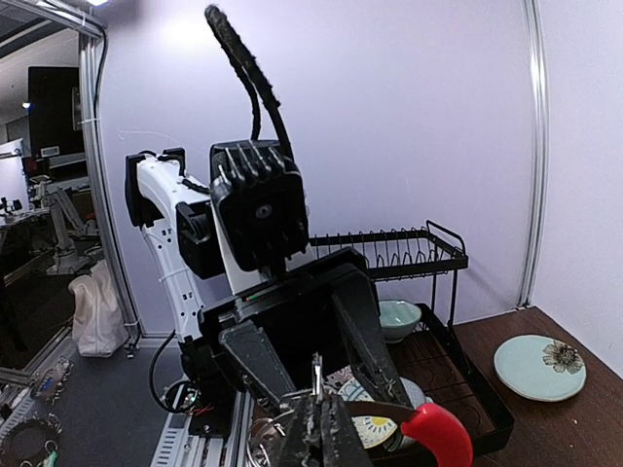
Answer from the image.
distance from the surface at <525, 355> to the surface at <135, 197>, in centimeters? about 75.6 cm
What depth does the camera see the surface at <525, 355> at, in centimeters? about 53.8 cm
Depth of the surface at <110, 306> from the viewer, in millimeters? about 646 mm
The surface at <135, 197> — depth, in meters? about 0.442 m
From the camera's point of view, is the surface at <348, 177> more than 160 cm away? no
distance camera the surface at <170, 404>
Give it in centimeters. about 50.9 cm
